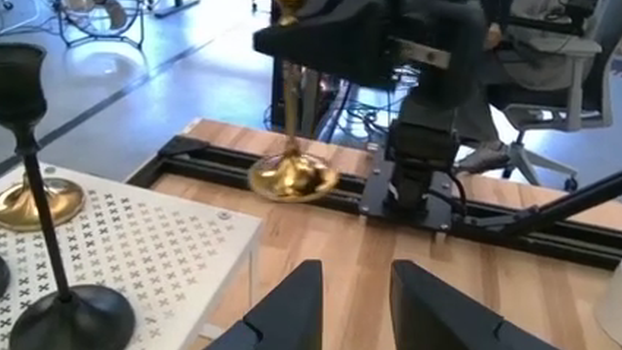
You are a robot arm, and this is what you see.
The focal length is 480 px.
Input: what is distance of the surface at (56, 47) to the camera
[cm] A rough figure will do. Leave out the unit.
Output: 357
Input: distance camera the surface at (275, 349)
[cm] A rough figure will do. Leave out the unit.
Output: 6
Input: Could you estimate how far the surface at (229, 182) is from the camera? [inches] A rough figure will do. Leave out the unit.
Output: 29
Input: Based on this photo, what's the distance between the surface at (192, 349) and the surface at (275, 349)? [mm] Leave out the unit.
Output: 448
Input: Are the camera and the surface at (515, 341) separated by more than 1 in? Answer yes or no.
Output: yes
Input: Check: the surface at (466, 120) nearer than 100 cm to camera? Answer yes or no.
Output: no
